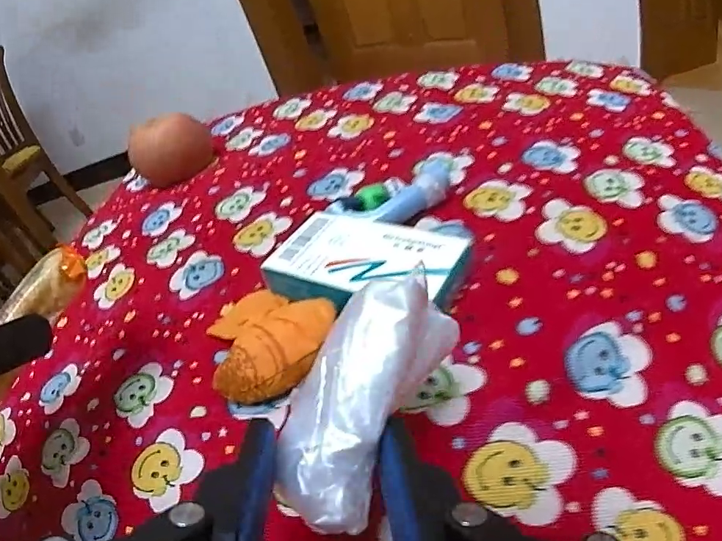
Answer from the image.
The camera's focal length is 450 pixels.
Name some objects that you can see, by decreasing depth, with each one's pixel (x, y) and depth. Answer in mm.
light blue plastic tube: [430, 186]; 231 mm
orange plush toy: [277, 340]; 186 mm

